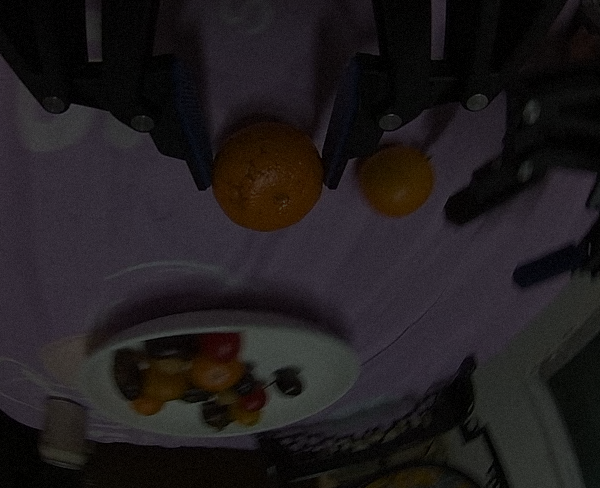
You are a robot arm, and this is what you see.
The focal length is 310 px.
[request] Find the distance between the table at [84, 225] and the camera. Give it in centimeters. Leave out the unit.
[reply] 14.0
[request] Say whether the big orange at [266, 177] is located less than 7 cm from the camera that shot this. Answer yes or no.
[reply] no
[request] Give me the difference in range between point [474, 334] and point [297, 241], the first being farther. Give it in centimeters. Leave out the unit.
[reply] 19.2
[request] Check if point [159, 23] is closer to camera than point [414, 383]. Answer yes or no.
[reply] yes
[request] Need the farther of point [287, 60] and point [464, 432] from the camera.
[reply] point [464, 432]
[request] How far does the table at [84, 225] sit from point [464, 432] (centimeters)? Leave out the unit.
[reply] 60.3
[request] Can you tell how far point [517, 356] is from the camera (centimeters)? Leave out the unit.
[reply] 102.0
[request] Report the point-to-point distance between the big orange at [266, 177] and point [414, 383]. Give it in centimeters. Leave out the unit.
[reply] 47.4
